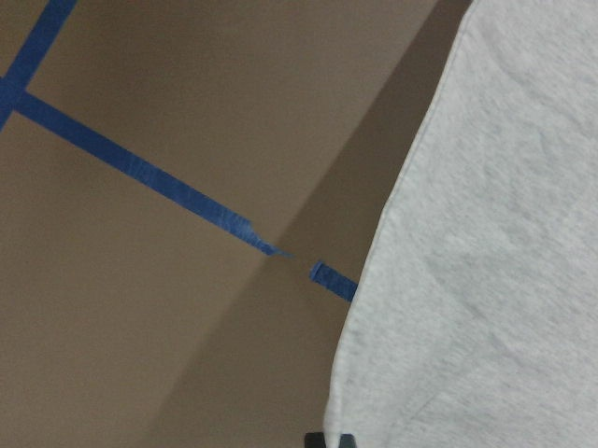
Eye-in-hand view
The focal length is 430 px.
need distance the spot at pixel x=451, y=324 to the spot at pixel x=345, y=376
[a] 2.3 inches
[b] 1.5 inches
a
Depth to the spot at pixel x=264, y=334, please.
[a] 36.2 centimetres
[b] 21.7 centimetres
b
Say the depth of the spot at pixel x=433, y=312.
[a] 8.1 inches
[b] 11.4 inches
a
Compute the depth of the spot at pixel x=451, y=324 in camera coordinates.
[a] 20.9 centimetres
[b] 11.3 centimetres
a
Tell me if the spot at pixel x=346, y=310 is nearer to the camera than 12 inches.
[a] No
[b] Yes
b
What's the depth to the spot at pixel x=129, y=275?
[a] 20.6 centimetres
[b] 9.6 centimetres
a
